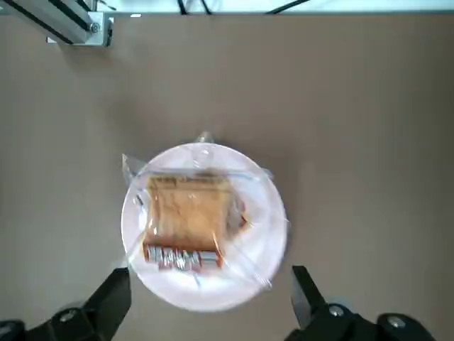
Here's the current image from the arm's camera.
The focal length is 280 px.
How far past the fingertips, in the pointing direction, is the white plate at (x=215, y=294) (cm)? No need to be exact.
~14 cm
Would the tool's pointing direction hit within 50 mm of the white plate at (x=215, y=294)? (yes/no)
no
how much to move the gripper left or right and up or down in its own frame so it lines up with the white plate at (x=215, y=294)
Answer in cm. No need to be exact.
left: 1 cm, down: 10 cm
